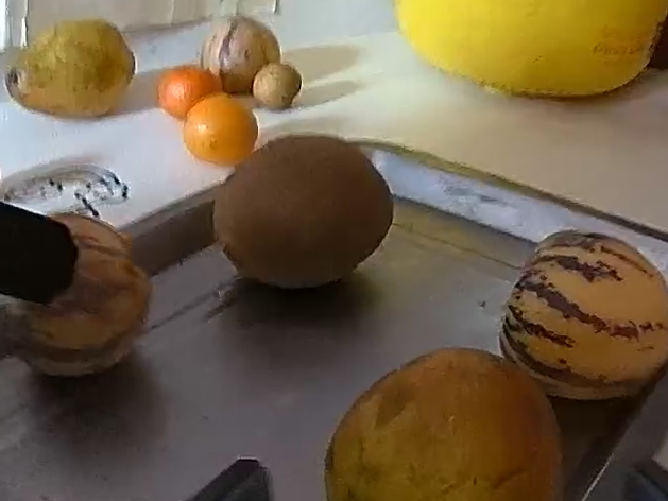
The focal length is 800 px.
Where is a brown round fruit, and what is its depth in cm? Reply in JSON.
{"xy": [303, 209], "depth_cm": 26.8}
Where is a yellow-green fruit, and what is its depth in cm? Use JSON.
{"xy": [444, 474], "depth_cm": 15.4}
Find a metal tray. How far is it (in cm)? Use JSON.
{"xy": [14, 456], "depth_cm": 20.1}
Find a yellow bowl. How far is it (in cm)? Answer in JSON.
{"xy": [529, 11], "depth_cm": 42.6}
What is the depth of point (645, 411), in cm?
22.1
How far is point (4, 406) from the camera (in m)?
0.217
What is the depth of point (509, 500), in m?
0.156
